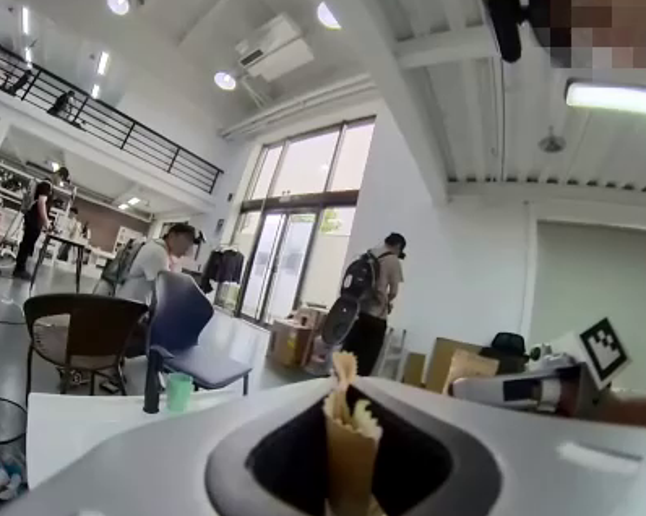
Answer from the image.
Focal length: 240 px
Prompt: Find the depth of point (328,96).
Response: 4.3 m.

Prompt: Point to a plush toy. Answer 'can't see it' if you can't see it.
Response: can't see it

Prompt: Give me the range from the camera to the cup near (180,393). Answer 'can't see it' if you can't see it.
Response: 0.6 m.

